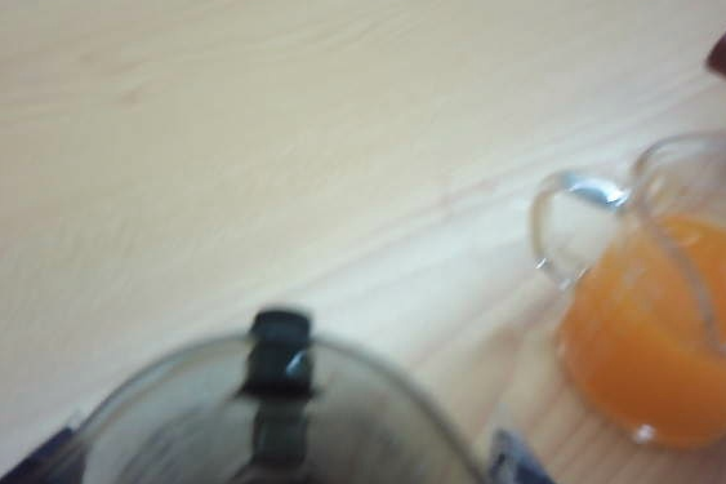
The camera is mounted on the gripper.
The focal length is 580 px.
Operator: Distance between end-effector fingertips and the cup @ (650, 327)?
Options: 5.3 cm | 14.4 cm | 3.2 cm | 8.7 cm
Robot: 8.7 cm
